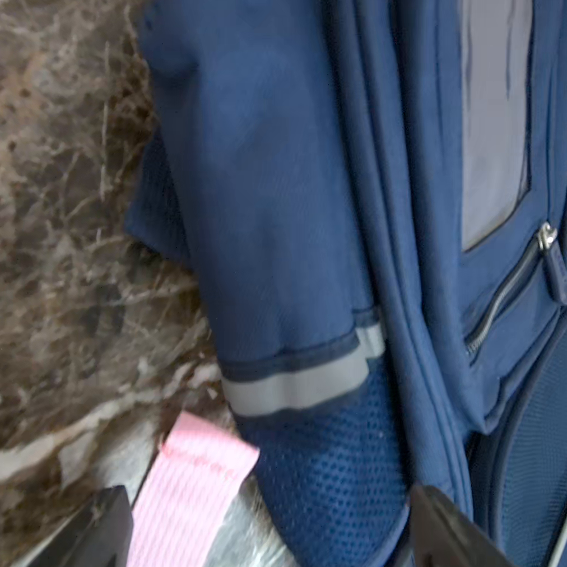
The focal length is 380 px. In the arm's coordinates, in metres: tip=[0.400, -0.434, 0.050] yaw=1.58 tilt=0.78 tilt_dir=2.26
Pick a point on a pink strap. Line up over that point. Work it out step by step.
Pink strap: at (202, 465)
Spot straight below the gripper: (230, 473)
Gap right in the image ~ -0.006 m
Gap up in the image ~ 0.002 m
Image right, in the arm's axes = (cos(yaw), sin(yaw)) = (cos(1.58), sin(1.58)) = (-0.009, 1.000)
Image up, in the arm's axes = (-sin(yaw), cos(yaw)) = (-1.000, -0.009)
Move = gap right * image right + gap up * image up = -0.006 * (-0.009, 1.000) + 0.002 * (-1.000, -0.009) = (-0.002, -0.006) m
Target = tip + move = (0.400, -0.434) + (-0.002, -0.006) = (0.398, -0.440) m
Distance to move = sqrt((-0.002)**2 + (-0.006)**2) = 0.006 m
Lined up before the move (within 0.02 m)? 0.006 < 0.02, so yes
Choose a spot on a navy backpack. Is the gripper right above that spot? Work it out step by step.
Navy backpack: at (389, 187)
Spot straight below the gripper: (230, 473)
Gap right in the image ~ 0.027 m
Gap up in the image ~ 0.075 m
Image right, in the arm's axes = (cos(yaw), sin(yaw)) = (cos(1.58), sin(1.58)) = (-0.009, 1.000)
Image up, in the arm's axes = (-sin(yaw), cos(yaw)) = (-1.000, -0.009)
Move = gap right * image right + gap up * image up = 0.027 * (-0.009, 1.000) + 0.075 * (-1.000, -0.009) = (-0.075, 0.026) m
Target = tip + move = (0.400, -0.434) + (-0.075, 0.026) = (0.325, -0.408) m
Distance to move = sqrt((-0.075)**2 + 0.026**2) = 0.079 m
Lined up (within 0.02 m)? 0.079 >= 0.02, so no
